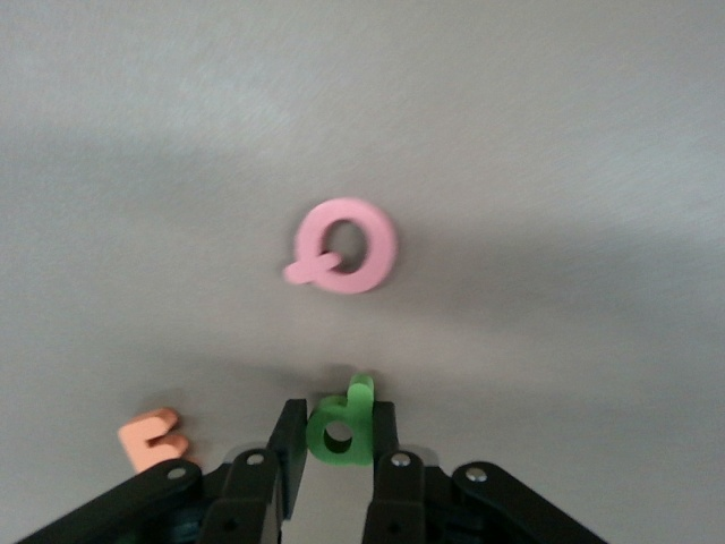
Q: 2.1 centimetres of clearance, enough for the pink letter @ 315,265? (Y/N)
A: N
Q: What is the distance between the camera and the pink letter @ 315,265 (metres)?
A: 0.149
